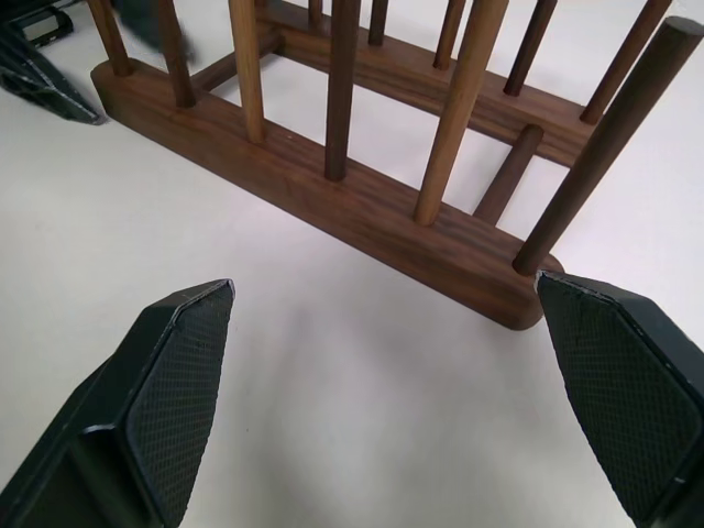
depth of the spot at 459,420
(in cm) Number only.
12.8
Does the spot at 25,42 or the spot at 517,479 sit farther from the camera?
spot at 25,42
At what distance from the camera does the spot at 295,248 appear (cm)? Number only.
16.5
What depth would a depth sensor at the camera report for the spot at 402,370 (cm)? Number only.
13.8
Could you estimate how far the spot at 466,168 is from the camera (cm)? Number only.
20.6
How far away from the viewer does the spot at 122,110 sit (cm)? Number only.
19.7
